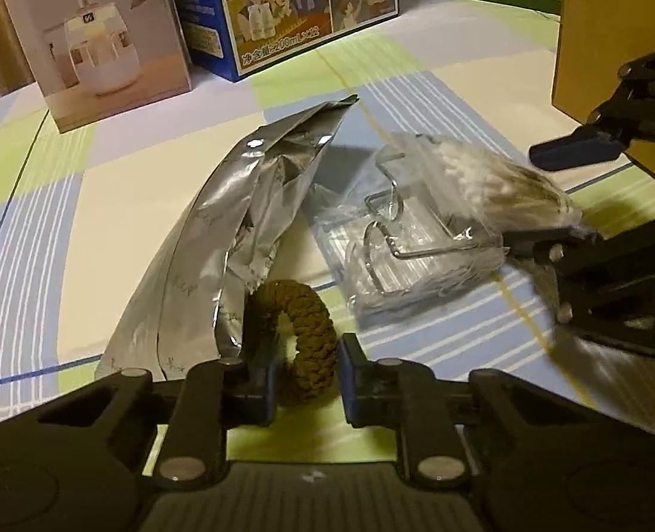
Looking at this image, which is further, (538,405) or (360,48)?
(360,48)

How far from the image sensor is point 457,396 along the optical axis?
9.4 centimetres

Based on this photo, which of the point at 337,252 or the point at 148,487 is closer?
the point at 148,487

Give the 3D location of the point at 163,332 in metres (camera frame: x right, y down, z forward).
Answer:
(-0.059, 0.025, 0.152)

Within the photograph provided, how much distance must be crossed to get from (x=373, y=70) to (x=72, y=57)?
26.1 cm

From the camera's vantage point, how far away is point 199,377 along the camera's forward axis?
95 mm

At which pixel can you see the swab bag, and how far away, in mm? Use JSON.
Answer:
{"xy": [497, 185], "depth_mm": 180}

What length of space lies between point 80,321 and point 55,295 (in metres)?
0.03

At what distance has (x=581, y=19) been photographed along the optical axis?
228 mm

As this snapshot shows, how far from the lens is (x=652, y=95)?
0.447 ft

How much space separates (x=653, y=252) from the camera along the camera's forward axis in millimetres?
116

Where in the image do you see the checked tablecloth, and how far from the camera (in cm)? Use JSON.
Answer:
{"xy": [28, 215], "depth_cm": 27.2}

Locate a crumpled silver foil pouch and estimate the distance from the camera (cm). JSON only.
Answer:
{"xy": [241, 209], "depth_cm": 17.0}

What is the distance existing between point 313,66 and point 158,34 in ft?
0.46

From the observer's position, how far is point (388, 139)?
28.2 cm

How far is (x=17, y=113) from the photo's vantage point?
1.312 feet

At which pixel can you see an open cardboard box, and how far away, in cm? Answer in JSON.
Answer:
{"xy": [622, 19], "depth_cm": 19.8}

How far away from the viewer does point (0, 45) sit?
98.4 centimetres

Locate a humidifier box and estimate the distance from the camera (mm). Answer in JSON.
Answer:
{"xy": [99, 19], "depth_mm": 283}

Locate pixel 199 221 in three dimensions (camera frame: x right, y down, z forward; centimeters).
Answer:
(-5.1, -1.8, 17.0)

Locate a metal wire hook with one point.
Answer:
(401,255)

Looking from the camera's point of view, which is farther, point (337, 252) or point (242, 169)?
point (337, 252)

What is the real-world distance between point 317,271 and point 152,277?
8.0 cm
